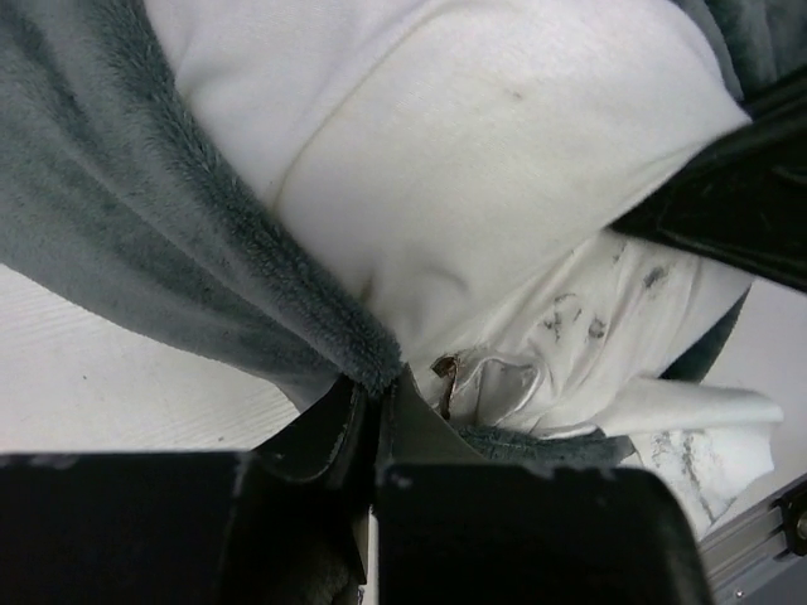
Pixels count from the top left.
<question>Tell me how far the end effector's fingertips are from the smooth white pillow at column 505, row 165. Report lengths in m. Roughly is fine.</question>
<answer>0.07 metres</answer>
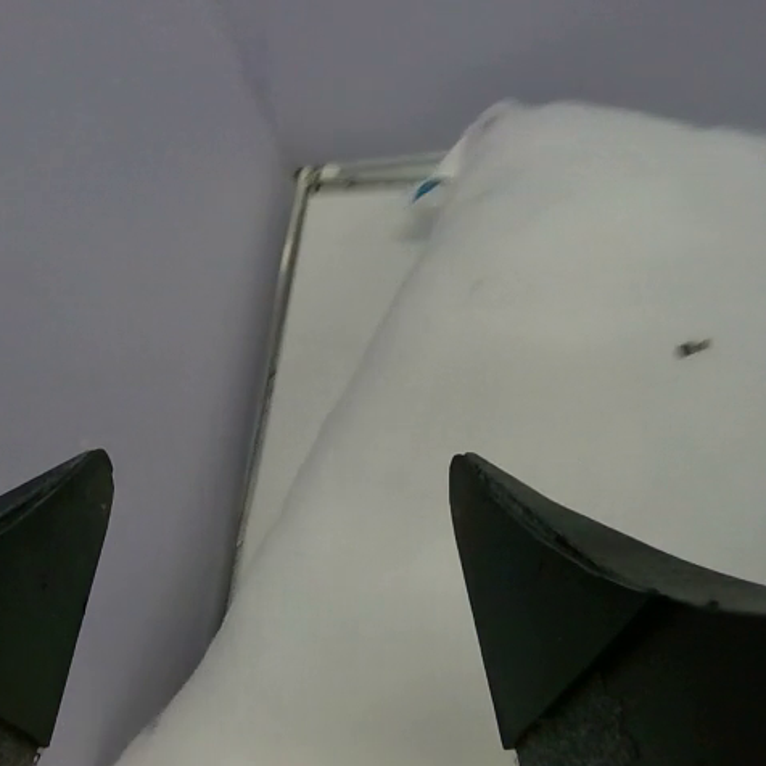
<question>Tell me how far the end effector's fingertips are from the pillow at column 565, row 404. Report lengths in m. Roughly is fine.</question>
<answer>0.29 metres</answer>
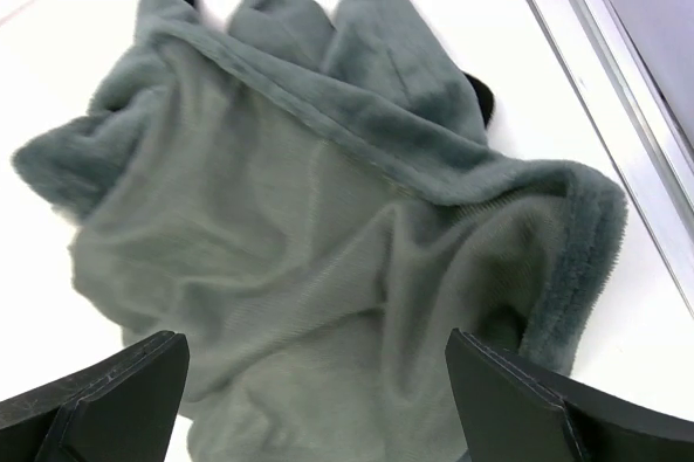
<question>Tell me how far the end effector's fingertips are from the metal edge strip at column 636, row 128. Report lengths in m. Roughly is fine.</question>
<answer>0.30 metres</answer>
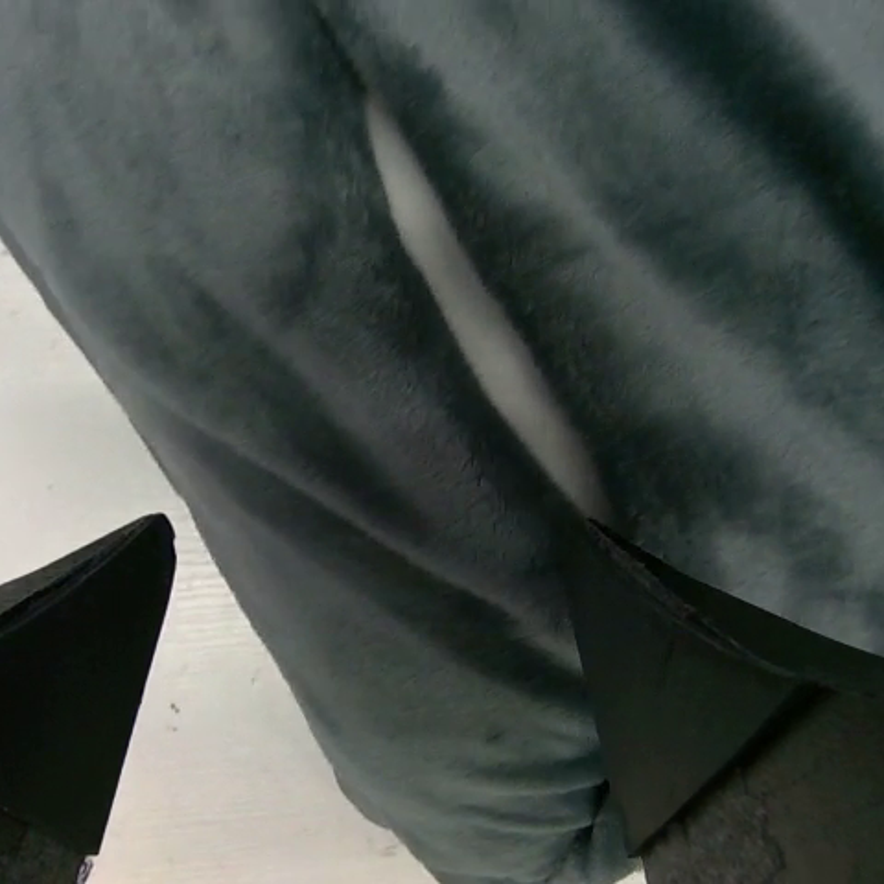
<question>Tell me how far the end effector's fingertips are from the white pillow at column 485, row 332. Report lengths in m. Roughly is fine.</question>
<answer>0.05 metres</answer>
